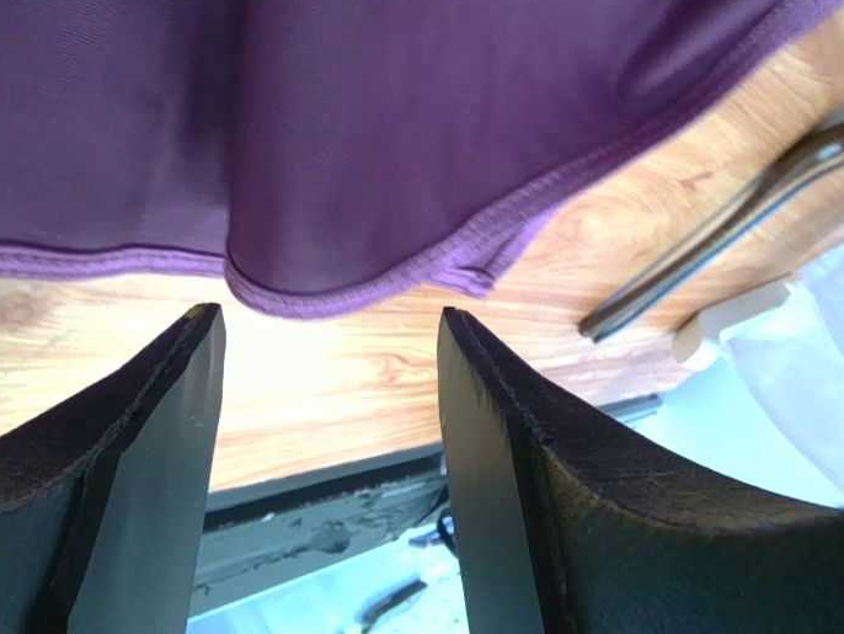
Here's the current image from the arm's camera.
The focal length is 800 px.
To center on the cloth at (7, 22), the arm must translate left.
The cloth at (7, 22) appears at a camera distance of 11.1 centimeters.
